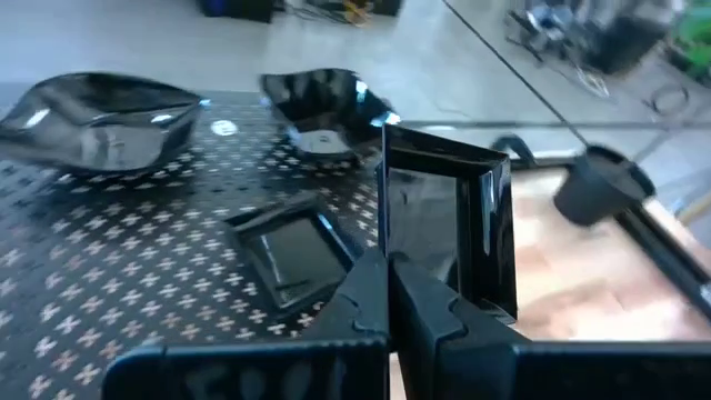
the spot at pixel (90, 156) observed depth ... 8 in
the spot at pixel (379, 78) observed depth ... 97 in
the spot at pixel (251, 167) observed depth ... 10 in
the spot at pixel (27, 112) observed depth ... 8 in
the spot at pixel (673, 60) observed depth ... 158 in
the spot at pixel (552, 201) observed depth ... 24 in
